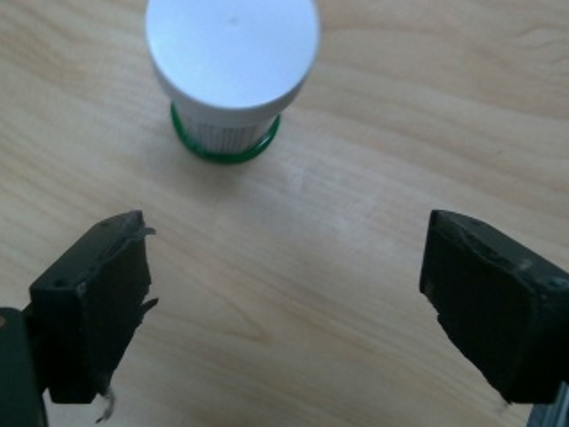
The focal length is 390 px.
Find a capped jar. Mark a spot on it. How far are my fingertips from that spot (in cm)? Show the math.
Where the fingertips would meet: at (284, 235), depth ≈ 11.2 cm
Capped jar: at (232, 68), depth ≈ 8.7 cm
Forward = object depth − fingertip depth = 8.7 − 11.2 = -2.5 cm
Right of the fingertips ≈ -1.4 cm
Down from the fingertips ≈ -3.9 cm
Total distance = √(forward² + right² + down²) = √((-2.5)² + (-1.4)² + (-3.9)²) = 4.8 cm
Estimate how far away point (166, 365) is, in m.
0.128
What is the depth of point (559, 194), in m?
0.150
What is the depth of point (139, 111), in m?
0.138
